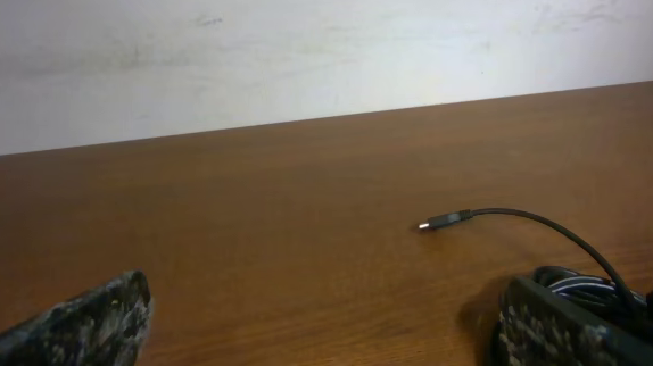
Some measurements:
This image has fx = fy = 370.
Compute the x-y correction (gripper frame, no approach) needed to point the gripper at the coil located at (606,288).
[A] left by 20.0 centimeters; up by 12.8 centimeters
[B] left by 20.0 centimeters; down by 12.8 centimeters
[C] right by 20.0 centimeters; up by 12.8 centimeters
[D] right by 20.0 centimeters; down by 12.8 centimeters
D

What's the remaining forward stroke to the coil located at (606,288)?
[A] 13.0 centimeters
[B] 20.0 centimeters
A

